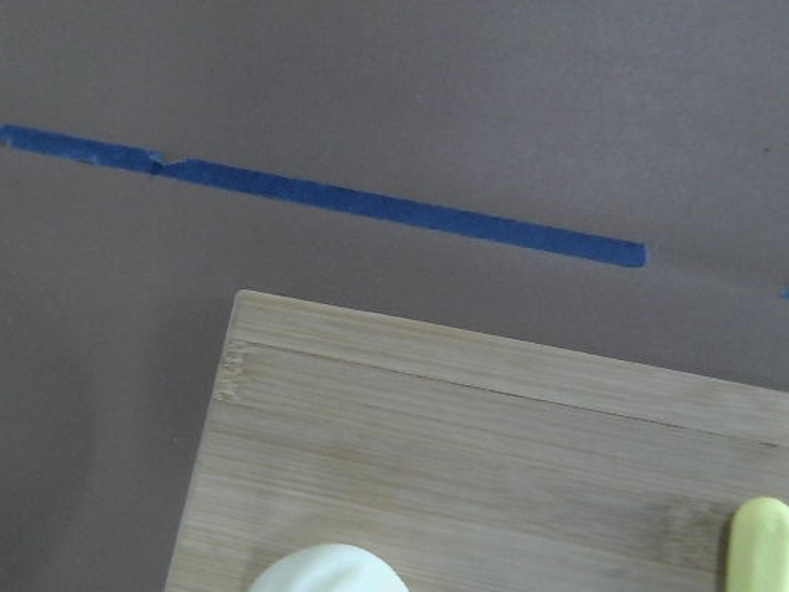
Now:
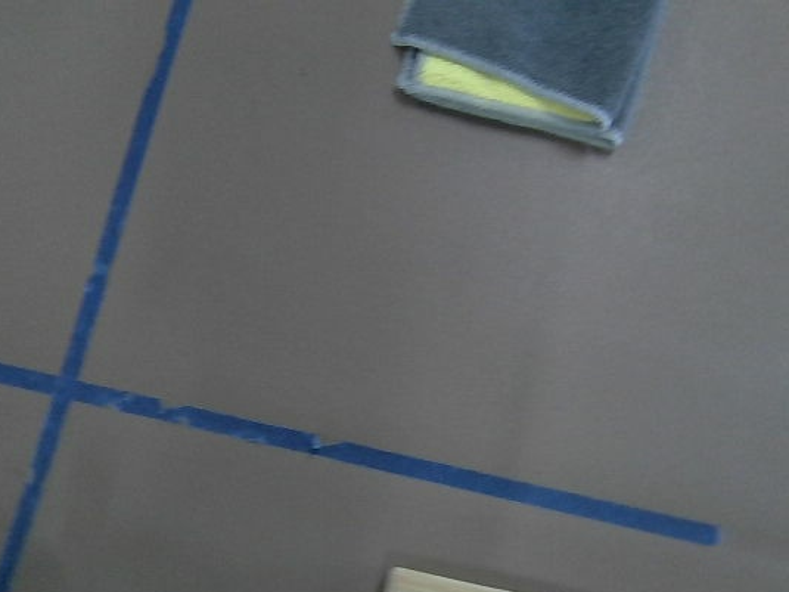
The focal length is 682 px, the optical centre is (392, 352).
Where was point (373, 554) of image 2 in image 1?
[223, 284]
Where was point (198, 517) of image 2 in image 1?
[17, 247]
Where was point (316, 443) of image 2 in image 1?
[158, 162]
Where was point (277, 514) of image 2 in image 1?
[111, 241]
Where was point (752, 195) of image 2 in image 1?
out of view
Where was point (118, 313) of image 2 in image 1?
out of view
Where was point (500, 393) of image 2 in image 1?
[381, 99]
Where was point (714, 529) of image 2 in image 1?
[640, 248]
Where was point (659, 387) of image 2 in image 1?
[574, 87]
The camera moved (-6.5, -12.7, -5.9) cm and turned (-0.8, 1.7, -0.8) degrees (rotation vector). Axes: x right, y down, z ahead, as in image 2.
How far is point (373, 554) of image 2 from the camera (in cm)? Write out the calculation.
Match in image 1: (223, 284)
Lens distortion: small
Corrected for the turn = (223, 284) rotated by (0.8, -1.7, 0.8) degrees = (202, 271)
Shift in y = 271 - 554 = -283 px
Pixels from centre = 271 - 352 = -81 px
Depth = (focal length * move down - pixels from centre * move ahead) / shift = (682 * (-12.7) - (-81) * (-5.9)) / (-283) = (-8661.4 - 477.9) / (-283) = -9139.3 / (-283) = 32.3 cm
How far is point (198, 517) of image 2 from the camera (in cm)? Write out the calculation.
Match in image 1: (17, 247)
Lens distortion: small
Corrected for the turn = (17, 247) rotated by (0.8, -1.7, 0.8) degrees = (-9, 230)
Shift in y = 230 - 517 = -287 px
Pixels from centre = 230 - 352 = -122 px
Depth = (focal length * move down - pixels from centre * move ahead) / shift = (682 * (-12.7) - (-122) * (-5.9)) / (-287) = (-8661.4 - 719.8) / (-287) = -9381.2 / (-287) = 32.7 cm
